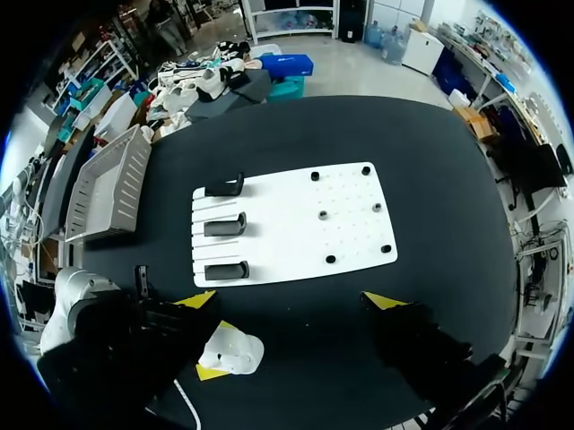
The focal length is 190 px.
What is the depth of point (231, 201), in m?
0.276
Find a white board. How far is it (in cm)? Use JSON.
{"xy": [285, 244], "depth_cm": 25.5}
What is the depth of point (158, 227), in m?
0.288
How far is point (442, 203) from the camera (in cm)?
25.5
